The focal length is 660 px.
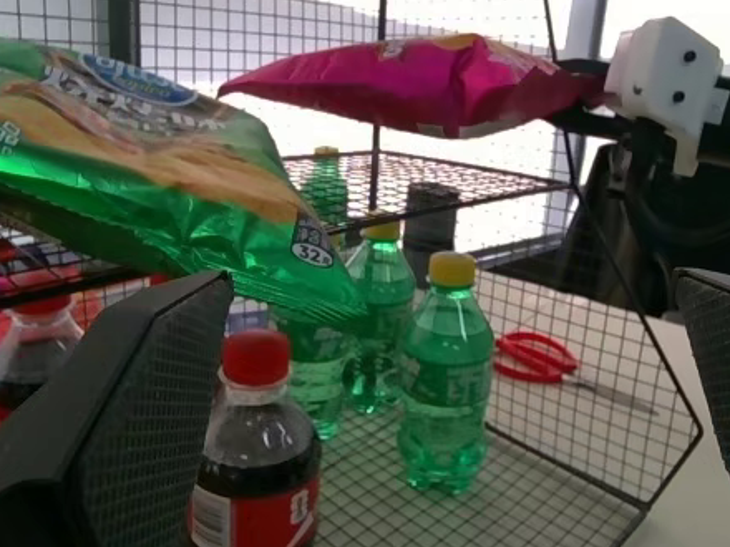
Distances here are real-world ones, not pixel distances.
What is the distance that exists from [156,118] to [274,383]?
123mm

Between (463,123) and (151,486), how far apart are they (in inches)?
10.95

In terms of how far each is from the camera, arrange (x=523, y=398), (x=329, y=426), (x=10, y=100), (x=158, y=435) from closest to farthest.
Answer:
(x=158, y=435) < (x=10, y=100) < (x=329, y=426) < (x=523, y=398)

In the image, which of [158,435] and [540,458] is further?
[540,458]

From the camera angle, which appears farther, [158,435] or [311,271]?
[311,271]

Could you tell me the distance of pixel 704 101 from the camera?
0.31 m

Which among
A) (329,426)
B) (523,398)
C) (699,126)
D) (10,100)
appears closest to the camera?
(10,100)

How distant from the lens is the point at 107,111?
250mm

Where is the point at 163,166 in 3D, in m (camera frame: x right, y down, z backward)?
(-0.062, -0.033, -0.203)

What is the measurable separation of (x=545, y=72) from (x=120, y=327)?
30.0cm

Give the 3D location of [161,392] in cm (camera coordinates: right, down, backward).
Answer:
(-2.3, 1.4, -7.7)

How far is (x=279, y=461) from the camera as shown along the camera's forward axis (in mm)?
284

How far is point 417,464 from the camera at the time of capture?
429 mm

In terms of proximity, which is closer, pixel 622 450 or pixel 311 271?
pixel 311 271

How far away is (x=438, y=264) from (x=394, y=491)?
155 mm

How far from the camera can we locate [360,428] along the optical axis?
1.657 ft

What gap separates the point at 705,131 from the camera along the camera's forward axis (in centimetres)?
34.1

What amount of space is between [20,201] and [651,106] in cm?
27.1

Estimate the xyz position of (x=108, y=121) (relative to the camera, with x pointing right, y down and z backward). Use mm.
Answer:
(-92, -55, -236)

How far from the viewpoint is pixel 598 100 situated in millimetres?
350

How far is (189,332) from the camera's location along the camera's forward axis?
87 millimetres

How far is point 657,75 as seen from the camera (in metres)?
0.30

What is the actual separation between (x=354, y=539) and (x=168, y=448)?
0.34 metres
